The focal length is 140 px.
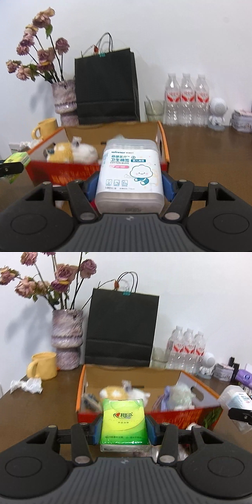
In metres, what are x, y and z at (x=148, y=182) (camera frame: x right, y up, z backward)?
(0.016, -0.041, -0.100)

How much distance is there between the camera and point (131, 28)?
0.538 meters

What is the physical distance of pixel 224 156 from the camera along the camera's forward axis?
32.8cm

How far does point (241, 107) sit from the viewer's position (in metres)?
0.517

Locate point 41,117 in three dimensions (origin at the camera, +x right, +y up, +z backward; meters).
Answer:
(-0.545, 0.063, -0.817)

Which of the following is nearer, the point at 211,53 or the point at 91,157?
the point at 91,157

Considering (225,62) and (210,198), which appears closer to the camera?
(210,198)

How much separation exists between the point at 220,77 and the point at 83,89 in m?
0.592

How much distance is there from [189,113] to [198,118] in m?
0.051

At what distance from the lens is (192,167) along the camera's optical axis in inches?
12.13

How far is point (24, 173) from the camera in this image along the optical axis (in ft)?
1.079

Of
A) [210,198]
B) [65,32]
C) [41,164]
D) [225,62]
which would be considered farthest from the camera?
[65,32]

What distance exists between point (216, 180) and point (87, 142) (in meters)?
0.406

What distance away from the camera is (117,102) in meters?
0.548

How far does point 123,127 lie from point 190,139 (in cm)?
23.1

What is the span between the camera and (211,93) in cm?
54.6

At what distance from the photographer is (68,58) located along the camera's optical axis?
650 millimetres

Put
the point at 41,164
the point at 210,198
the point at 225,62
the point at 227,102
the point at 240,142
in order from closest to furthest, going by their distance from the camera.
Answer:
the point at 210,198 < the point at 41,164 < the point at 240,142 < the point at 225,62 < the point at 227,102

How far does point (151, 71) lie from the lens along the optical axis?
586 mm

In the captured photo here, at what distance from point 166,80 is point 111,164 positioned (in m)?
0.554

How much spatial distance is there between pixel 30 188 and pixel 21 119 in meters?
0.841

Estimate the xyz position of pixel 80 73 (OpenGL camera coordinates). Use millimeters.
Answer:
(-185, 218, -552)
